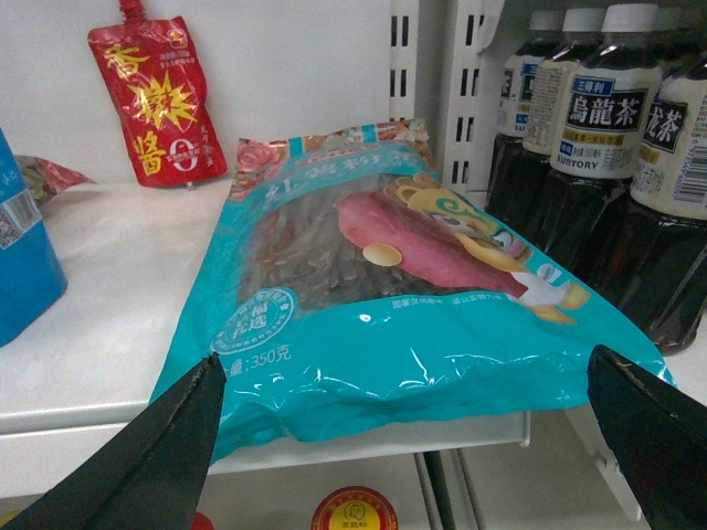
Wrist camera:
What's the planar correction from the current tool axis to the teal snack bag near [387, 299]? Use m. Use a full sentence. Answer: To line the gripper up with the teal snack bag near [387, 299] in its own frame, it should move 0.002 m to the right and 0.039 m down.
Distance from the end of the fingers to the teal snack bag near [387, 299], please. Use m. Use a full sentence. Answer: The straight-line distance between the gripper tips and the teal snack bag near [387, 299] is 0.098 m.
